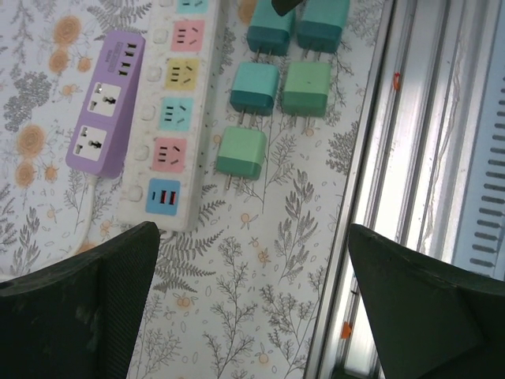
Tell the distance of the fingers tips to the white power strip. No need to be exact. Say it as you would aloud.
eight inches
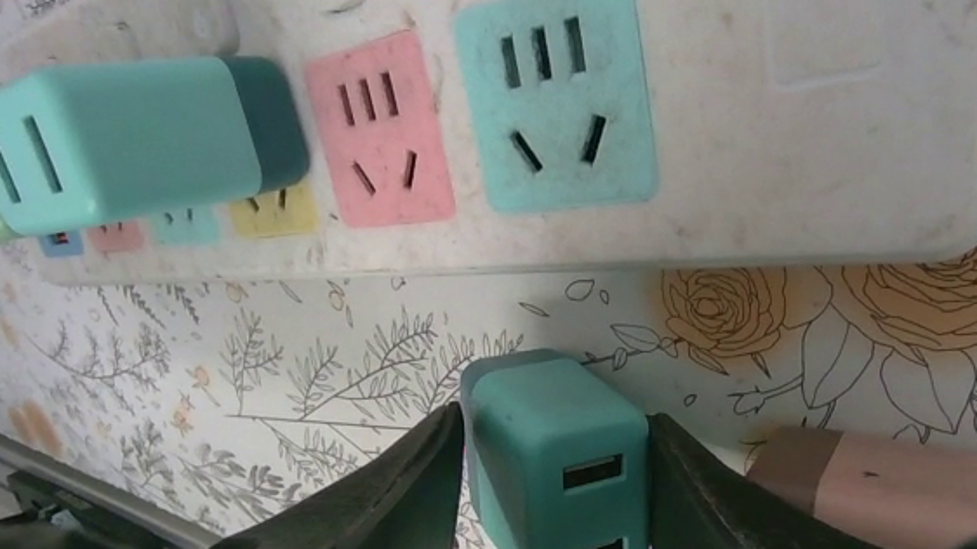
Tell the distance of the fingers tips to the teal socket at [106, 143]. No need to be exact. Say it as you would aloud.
four inches
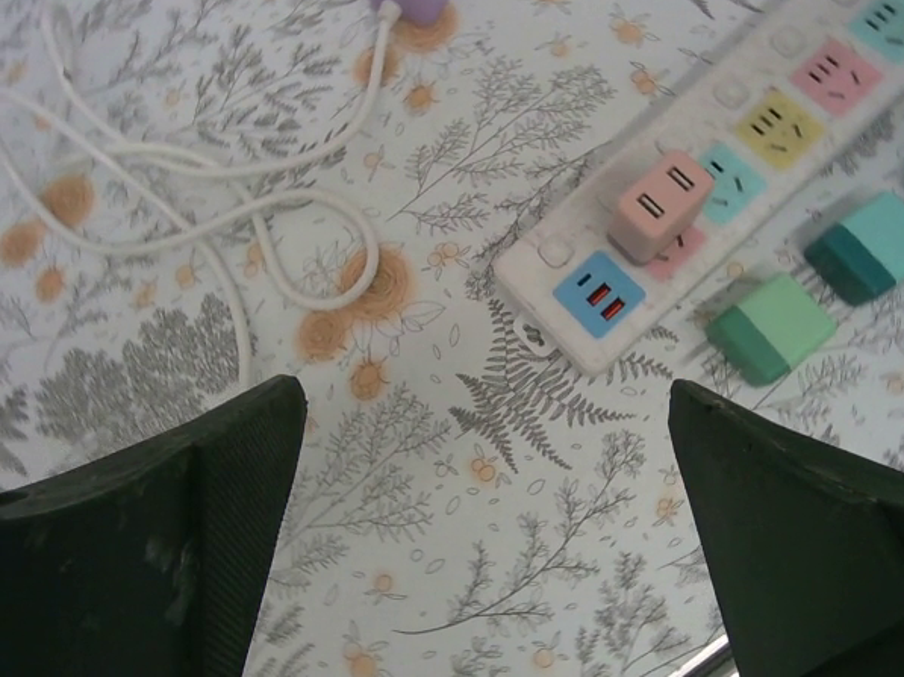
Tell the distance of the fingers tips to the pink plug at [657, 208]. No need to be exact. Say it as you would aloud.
six inches
